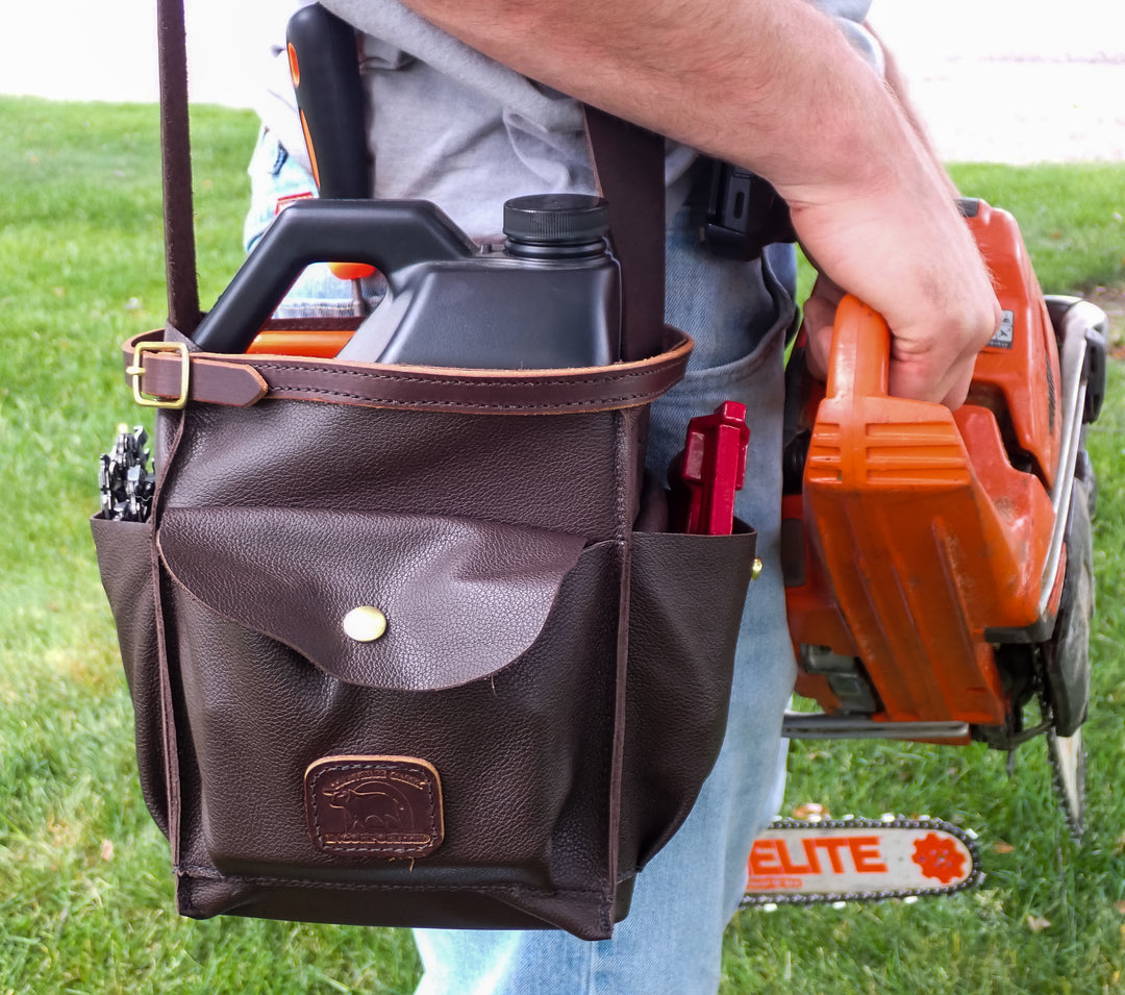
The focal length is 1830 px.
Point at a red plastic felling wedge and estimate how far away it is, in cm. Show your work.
Pixel: (710, 472)
Opposite edges: (693, 532), (729, 401)
Apparent span = √((729 − 693)² + (532 − 401)²) = 136 px
Actual span ≈ 6.6 cm
Distance = focal length × actual span / apparent span = 1830 × 6.6 / 136 = 88.8 cm
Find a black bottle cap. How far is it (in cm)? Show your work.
Pixel: (556, 219)
Opposite edges: (504, 220), (608, 219)
Apparent span = √((608 − 504)² + (220 − 219)²) = 104 px
Actual span ≈ 4.6 cm
Distance = focal length × actual span / apparent span = 1830 × 4.6 / 104 = 80.9 cm
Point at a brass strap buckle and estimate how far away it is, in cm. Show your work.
Pixel: (140, 370)
Opposite edges: (154, 342), (167, 407)
Apparent span = √((167 − 154)² + (407 − 342)²) = 66 px
Actual span ≈ 3.0 cm
Distance = focal length × actual span / apparent span = 1830 × 3.0 / 66 = 83.2 cm
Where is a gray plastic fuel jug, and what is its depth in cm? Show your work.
Pixel: (448, 281)
Opposite edges: (235, 275), (620, 289)
Apparent span = √((620 − 235)² + (289 − 275)²) = 385 px
Actual span ≈ 17.1 cm
Distance = focal length × actual span / apparent span = 1830 × 17.1 / 385 = 81.3 cm
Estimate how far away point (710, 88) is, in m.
0.791
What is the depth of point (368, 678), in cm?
78.5
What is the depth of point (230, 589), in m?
0.797
